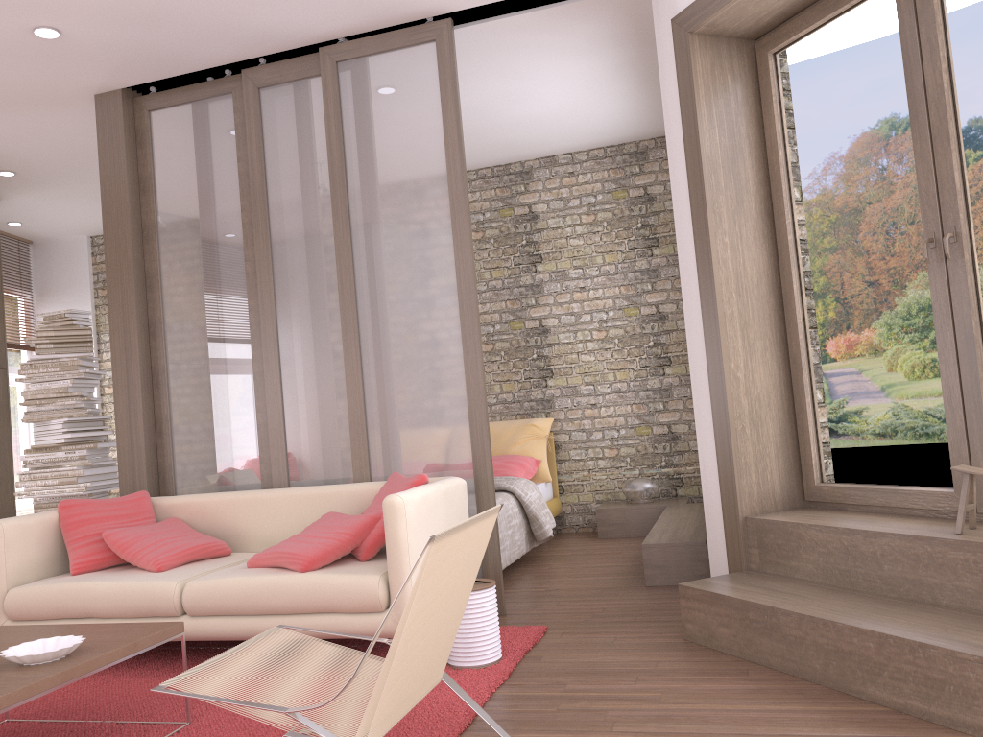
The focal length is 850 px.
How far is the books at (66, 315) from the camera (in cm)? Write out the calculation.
Endpoints: (42, 315), (91, 315)
Real span ≈ 35.1 cm
Apparent span = 91 - 42 = 49 px
Distance = focal length * real span / apparent span = 850 * 35.1 / 49 = 608.9 cm
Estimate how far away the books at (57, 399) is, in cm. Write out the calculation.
Endpoints: (24, 400), (98, 398)
Real span ≈ 53.2 cm
Apparent span = sqrt((98 - 24)^2 + (400 - 398)^2) = 74 px
Distance = focal length * real span / apparent span = 850 * 53.2 / 74 = 611.1 cm
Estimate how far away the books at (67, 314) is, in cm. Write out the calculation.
Endpoints: (38, 315), (91, 313)
Real span ≈ 38.3 cm
Apparent span = sqrt((91 - 38)^2 + (315 - 313)^2) = 53 px
Distance = focal length * real span / apparent span = 850 * 38.3 / 53 = 614.2 cm
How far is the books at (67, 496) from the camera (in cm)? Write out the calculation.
Endpoints: (33, 499), (110, 492)
Real span ≈ 54.7 cm
Apparent span = sqrt((110 - 33)^2 + (499 - 492)^2) = 77 px
Distance = focal length * real span / apparent span = 850 * 54.7 / 77 = 603.8 cm
